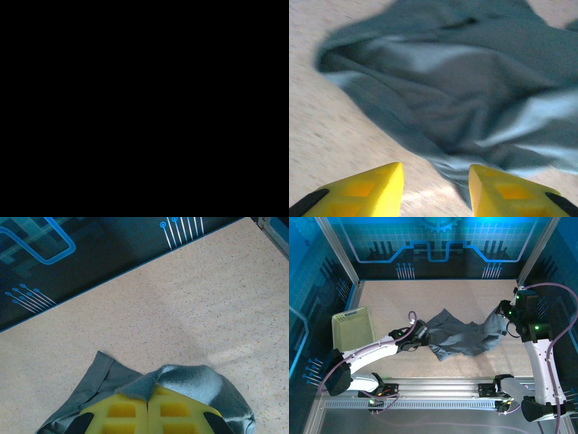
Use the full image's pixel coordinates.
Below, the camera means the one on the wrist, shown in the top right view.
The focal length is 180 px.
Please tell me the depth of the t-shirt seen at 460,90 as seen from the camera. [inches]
8.0
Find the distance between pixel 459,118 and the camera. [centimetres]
20.1
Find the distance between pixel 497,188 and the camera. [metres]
0.067
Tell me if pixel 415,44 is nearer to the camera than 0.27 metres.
Yes.
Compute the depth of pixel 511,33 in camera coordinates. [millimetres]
221
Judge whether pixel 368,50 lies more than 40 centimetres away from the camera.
No.
